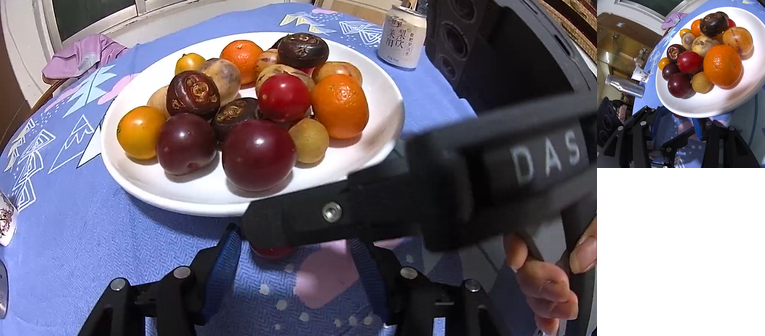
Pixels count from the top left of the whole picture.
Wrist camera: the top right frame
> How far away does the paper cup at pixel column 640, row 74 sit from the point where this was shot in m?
0.347 meters.
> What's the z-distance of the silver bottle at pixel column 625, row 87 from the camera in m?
0.313 meters.
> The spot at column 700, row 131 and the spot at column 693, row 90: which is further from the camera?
The spot at column 693, row 90.
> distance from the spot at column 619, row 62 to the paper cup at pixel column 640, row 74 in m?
1.641 meters.
